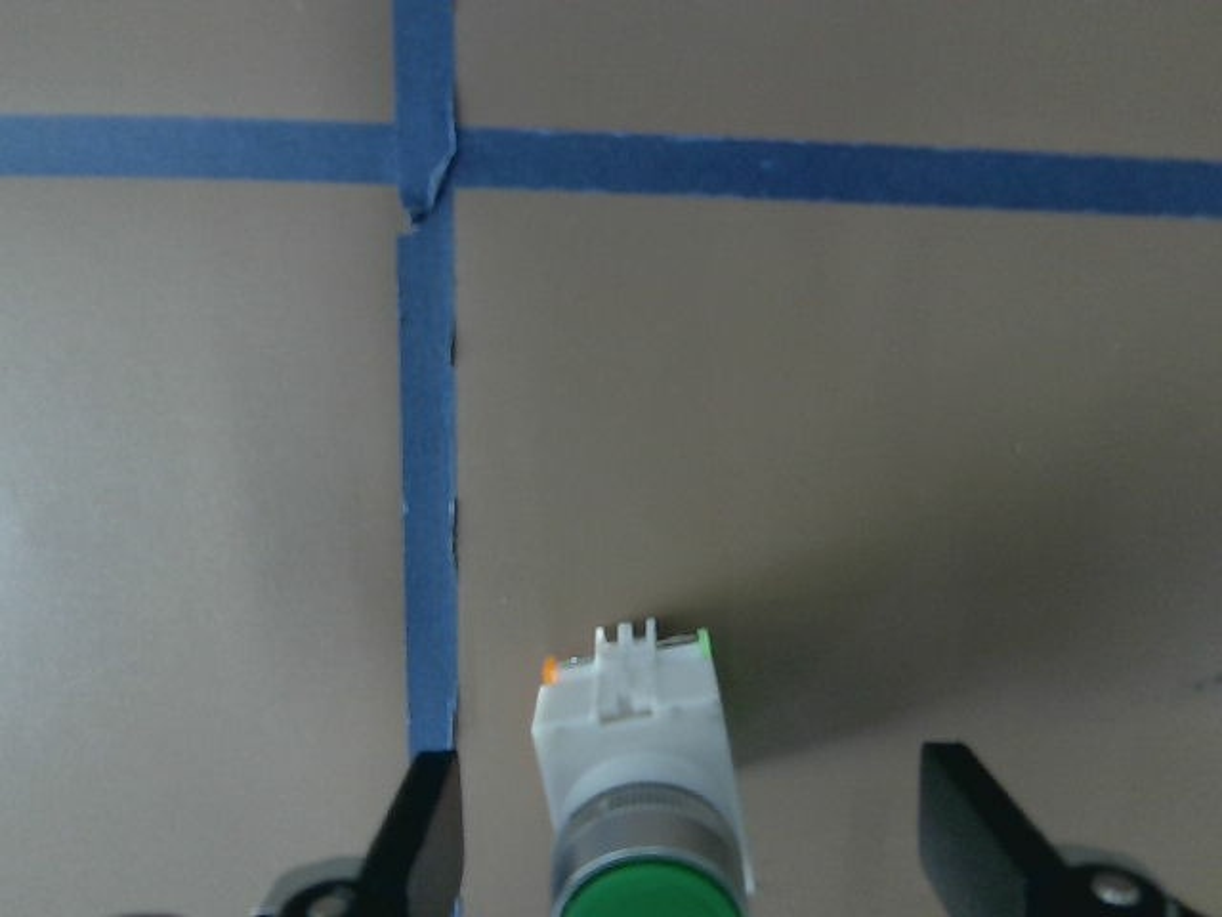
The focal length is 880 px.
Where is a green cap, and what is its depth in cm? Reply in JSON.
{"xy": [652, 887], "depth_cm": 11.5}
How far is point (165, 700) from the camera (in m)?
0.18
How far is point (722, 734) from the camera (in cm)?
14.1
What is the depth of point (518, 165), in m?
0.15
